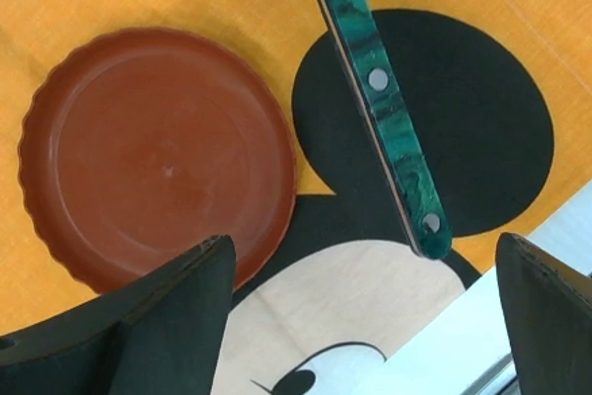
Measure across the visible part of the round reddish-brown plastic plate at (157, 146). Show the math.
Actual size ≈ 17.1 cm
Edge pixels: (20, 164), (292, 153)
Apparent size = √((292 − 20)² + (164 − 153)²) = 272 px
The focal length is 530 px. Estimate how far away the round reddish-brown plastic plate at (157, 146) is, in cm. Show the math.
Distance from the camera = focal length × actual size ÷ apparent size = 530 × 17.1 ÷ 272 = 33.3 cm
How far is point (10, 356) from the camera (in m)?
0.07
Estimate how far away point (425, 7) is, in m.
0.32
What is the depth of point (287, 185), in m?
0.32
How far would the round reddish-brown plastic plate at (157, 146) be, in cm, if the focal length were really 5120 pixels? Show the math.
Distance from the camera = focal length × actual size ÷ apparent size = 5120 × 17.1 ÷ 272 = 321.9 cm
